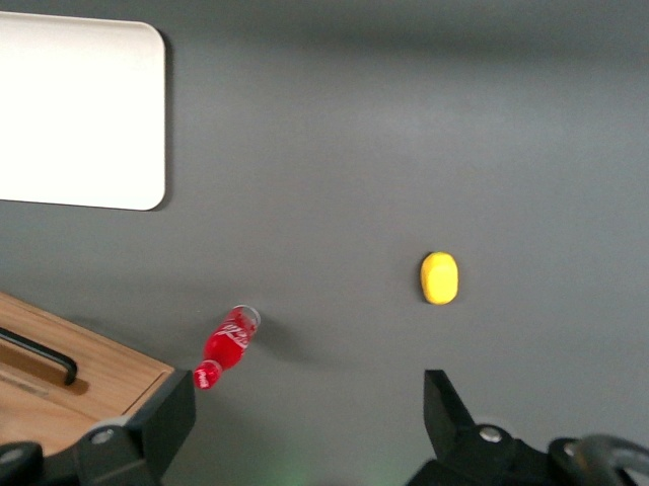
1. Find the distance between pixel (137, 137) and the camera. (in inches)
22.8 in
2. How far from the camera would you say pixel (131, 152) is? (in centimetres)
58.5 cm
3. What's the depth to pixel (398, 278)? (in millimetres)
615 mm
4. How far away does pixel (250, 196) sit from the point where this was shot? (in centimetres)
59.6 cm
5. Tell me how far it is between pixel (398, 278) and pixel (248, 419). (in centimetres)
35.2 cm
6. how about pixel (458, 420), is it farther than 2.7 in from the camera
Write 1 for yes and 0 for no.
1
